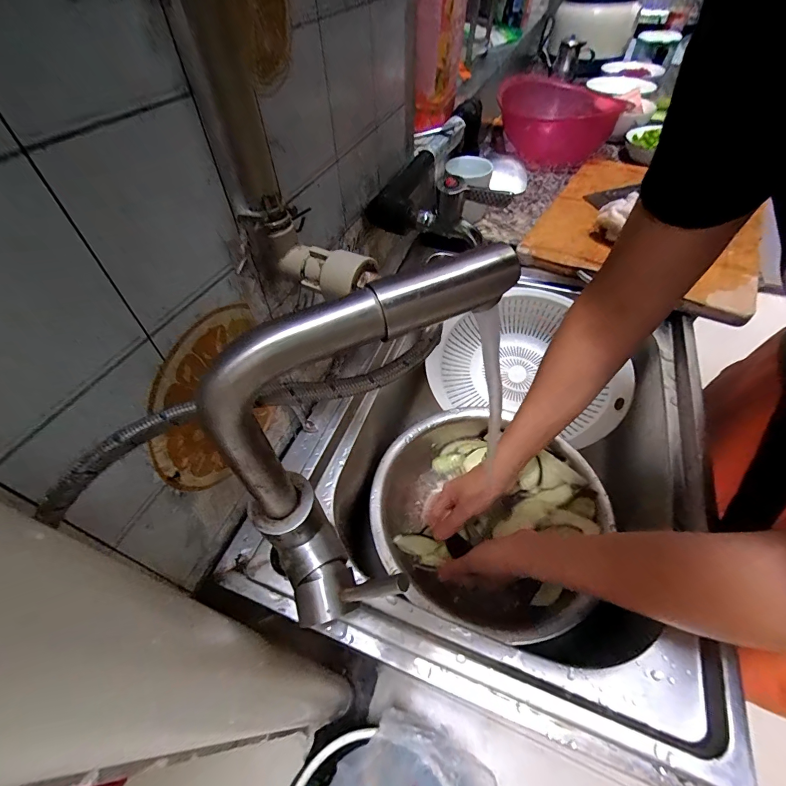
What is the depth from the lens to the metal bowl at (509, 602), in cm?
47.8
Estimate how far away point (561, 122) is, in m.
0.76
